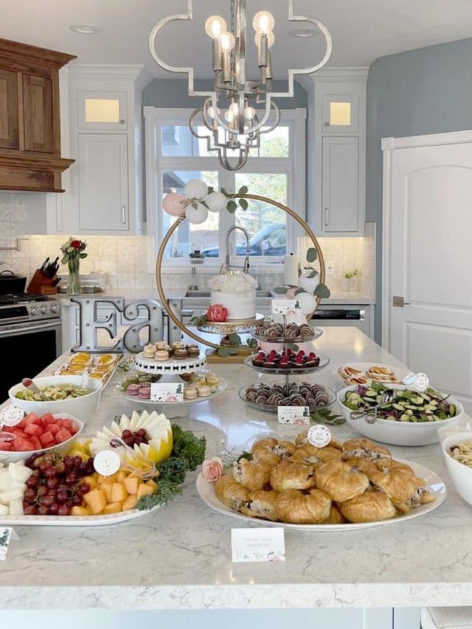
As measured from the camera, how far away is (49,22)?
382 centimetres

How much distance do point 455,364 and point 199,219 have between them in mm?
2656

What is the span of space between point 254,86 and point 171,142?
11.5ft

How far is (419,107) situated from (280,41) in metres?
1.06

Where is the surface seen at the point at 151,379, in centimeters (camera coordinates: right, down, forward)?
(-29, 22, 217)

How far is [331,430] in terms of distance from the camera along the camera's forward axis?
1.88 m

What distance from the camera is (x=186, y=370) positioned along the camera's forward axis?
2.10 metres

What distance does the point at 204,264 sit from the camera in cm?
550

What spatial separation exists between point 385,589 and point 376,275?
383 centimetres

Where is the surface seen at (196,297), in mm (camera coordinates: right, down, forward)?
(-302, -129, 4911)

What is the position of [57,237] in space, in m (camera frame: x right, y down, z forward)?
(-1.46, -0.63, 5.21)

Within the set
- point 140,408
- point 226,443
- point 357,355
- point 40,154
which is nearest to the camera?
point 226,443

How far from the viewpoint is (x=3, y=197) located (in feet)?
16.1

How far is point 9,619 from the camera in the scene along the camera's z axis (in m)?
1.25

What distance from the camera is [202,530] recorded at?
1247 mm

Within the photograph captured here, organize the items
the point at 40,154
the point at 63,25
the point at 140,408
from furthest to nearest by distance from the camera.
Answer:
the point at 40,154
the point at 63,25
the point at 140,408

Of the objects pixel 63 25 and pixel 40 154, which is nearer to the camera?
pixel 63 25

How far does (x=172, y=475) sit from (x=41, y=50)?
155 inches

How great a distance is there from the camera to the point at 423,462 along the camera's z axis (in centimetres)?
160

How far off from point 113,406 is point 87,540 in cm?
97

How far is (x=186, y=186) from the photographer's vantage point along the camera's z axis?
7.87 ft

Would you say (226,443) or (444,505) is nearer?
(444,505)

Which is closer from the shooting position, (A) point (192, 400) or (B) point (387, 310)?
(A) point (192, 400)
